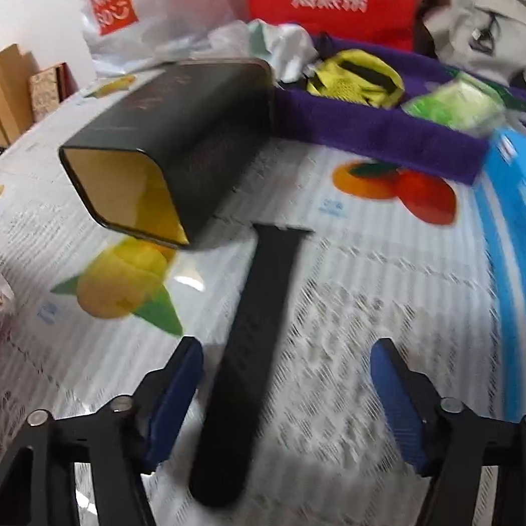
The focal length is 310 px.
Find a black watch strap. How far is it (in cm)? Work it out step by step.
Pixel: (250, 349)
Opposite edges: (220, 359), (272, 373)
Span in pixels = √((272 - 220)² + (373 - 359)²) = 54 px
Actual span ≈ 2.2 cm
Distance from the camera = focal length · actual span / span in pixels = 310 · 2.2 / 54 = 12.6 cm
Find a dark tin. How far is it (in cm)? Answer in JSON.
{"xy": [176, 149], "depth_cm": 11.5}
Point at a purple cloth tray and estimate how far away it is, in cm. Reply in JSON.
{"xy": [380, 128], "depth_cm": 18.2}
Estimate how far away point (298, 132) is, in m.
0.207
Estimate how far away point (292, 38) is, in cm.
23.9
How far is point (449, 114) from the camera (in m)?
0.185
